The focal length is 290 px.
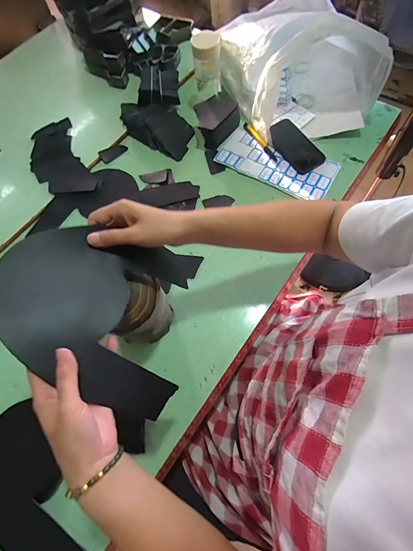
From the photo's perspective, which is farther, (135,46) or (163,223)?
(135,46)

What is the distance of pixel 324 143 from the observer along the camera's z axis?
0.657m

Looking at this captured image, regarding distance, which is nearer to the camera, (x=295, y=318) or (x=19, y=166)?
(x=295, y=318)

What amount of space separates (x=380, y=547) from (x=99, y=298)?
329mm

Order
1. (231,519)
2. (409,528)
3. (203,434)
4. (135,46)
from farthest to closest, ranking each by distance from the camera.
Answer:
1. (135,46)
2. (203,434)
3. (231,519)
4. (409,528)

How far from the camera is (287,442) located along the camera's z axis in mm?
267

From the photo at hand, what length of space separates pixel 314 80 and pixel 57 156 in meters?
0.641

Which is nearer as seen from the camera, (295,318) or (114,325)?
(114,325)

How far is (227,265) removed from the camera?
56.9cm

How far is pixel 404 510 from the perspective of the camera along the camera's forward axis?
161mm

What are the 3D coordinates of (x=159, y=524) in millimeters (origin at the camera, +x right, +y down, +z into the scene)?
(-46, 245, 282)

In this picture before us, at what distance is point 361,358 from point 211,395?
32.1 cm

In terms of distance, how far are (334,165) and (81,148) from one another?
59.9 centimetres

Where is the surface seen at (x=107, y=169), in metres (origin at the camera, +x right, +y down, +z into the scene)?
(-0.230, -0.247, 0.686)

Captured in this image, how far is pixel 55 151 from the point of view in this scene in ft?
2.267

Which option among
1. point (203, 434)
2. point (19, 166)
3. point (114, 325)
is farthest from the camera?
point (19, 166)

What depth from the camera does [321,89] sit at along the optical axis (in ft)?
2.335

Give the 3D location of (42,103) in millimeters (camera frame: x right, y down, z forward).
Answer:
(-427, -450, 777)

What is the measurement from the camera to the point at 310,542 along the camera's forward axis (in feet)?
0.628

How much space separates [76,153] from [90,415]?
63.7 centimetres

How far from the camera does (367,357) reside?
8.73 inches

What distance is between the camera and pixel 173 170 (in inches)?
26.22

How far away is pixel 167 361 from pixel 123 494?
0.236 meters
